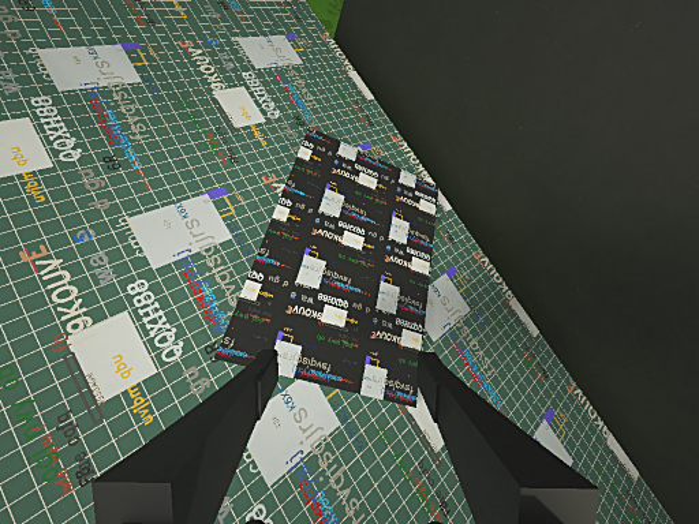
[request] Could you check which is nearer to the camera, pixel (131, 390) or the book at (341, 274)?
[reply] Pretty sure it's pixel (131, 390).
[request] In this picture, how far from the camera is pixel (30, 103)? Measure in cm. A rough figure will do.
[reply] About 22 centimeters from the camera.
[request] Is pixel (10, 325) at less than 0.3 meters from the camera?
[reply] Yep
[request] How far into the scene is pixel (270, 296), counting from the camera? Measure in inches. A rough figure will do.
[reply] Close to 9 inches.
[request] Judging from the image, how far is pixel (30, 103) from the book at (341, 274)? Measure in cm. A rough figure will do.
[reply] 28 centimeters or so.
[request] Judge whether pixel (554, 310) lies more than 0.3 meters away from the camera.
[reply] Yep
